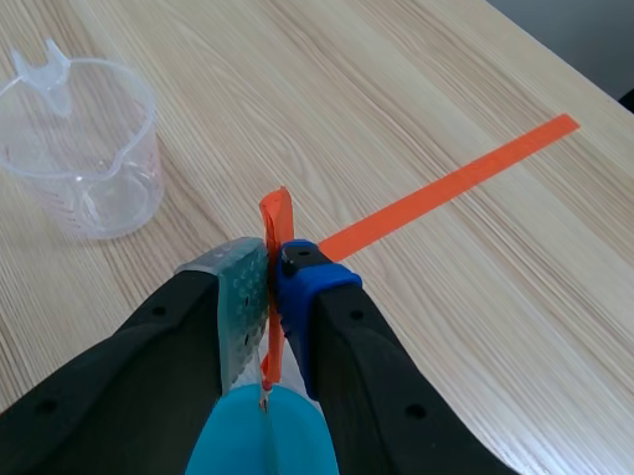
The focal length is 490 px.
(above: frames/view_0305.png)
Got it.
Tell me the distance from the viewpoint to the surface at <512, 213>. Roughly 0.380 meters
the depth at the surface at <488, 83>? Roughly 0.461 meters
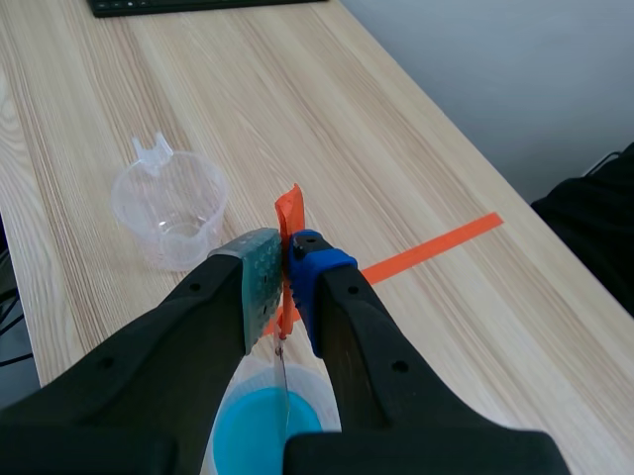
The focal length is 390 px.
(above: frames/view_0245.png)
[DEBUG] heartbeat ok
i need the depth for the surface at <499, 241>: Roughly 0.499 meters
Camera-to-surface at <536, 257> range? Roughly 0.498 meters
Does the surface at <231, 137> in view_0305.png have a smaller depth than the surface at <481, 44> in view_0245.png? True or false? True
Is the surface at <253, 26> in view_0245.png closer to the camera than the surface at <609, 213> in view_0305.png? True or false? False
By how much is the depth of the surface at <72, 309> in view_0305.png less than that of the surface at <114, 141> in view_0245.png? 0.147 meters
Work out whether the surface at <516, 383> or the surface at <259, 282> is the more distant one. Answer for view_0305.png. The surface at <516, 383>
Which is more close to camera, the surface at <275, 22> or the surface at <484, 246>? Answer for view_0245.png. The surface at <484, 246>
